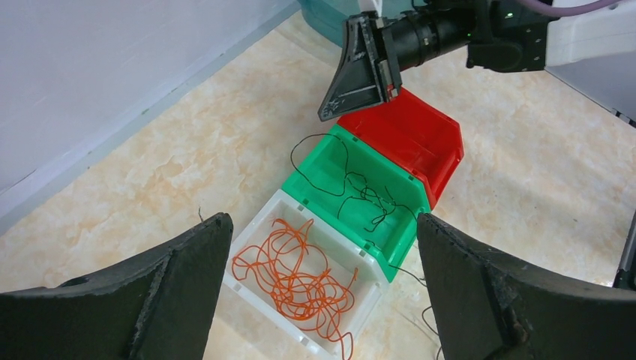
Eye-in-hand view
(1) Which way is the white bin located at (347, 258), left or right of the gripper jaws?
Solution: Right.
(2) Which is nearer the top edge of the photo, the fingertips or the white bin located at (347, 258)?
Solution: The fingertips.
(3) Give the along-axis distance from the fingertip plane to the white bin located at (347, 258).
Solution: 10.2 centimetres.
